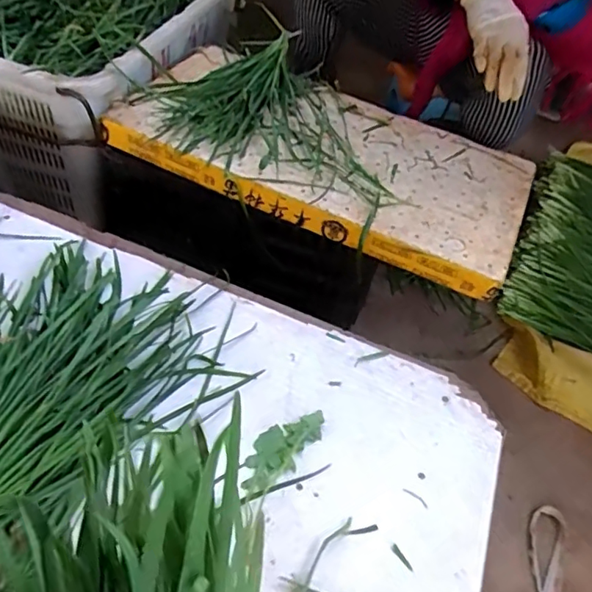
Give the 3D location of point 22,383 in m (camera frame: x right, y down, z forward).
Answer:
(-0.255, 0.081, 0.519)

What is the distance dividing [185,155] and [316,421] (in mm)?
449

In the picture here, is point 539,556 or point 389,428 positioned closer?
point 389,428

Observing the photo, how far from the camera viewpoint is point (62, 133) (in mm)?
861

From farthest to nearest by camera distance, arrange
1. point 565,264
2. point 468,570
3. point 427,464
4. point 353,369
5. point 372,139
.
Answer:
point 565,264 → point 372,139 → point 353,369 → point 427,464 → point 468,570

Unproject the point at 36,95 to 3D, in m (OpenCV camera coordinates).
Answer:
(-0.374, -0.289, 0.802)

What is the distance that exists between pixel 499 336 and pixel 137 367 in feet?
2.368

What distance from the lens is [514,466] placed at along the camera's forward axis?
0.879 meters

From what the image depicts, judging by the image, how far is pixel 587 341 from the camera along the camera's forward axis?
1.036 metres

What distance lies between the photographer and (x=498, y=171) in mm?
879

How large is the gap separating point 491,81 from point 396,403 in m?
0.514

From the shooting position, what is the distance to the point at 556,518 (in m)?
0.826

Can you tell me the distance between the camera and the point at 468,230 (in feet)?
2.568

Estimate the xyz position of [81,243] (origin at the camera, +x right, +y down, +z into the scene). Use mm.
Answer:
(-256, -63, 668)

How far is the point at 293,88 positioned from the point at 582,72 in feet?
1.866

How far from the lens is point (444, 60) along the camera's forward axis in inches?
38.84

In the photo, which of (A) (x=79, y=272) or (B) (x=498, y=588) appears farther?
(B) (x=498, y=588)

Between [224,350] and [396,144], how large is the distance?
1.606 ft

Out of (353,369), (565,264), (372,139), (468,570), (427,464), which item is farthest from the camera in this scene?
(565,264)

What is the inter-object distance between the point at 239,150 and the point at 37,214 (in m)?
0.297

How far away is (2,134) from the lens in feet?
2.802

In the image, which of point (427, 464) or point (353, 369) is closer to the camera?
point (427, 464)

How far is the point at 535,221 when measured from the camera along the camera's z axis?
1140mm
